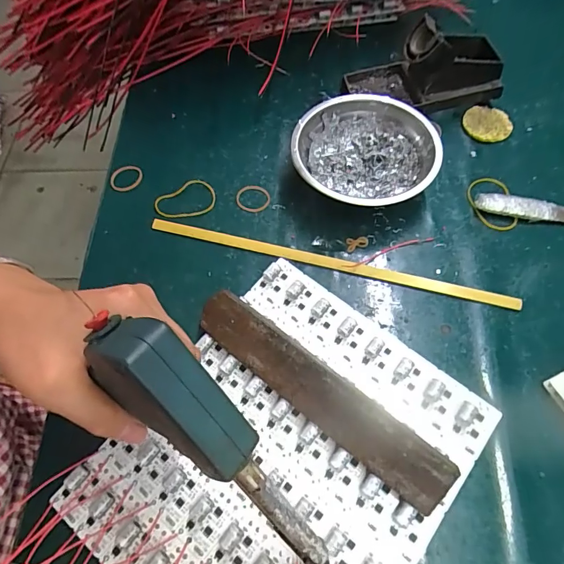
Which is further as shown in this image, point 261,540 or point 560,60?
point 560,60

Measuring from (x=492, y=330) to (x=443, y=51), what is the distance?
255mm

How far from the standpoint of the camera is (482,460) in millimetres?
280

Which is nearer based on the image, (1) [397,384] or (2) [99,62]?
(1) [397,384]

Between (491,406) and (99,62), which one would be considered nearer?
(491,406)

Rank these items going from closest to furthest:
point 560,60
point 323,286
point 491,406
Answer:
point 491,406 → point 323,286 → point 560,60

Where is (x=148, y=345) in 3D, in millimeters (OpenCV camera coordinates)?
(-57, 27, 176)

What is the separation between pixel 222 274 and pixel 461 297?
19.7 centimetres

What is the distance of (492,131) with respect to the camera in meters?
0.408

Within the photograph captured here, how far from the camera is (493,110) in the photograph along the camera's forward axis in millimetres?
420

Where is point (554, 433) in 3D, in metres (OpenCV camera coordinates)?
(0.189, 0.106, 0.287)

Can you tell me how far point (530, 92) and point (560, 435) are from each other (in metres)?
0.340

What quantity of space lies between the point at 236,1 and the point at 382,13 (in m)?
0.174

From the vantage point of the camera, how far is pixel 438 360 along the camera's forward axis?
1.023 feet

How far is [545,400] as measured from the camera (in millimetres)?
297

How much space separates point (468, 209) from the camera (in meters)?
0.376

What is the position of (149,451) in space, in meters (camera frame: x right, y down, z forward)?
(-0.089, 0.114, 0.278)

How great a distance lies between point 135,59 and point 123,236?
0.789ft

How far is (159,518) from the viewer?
267mm

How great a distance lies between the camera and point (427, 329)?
323mm

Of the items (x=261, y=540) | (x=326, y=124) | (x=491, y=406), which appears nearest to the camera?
(x=261, y=540)

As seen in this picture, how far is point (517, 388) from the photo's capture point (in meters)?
0.301

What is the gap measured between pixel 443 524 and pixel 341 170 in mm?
291
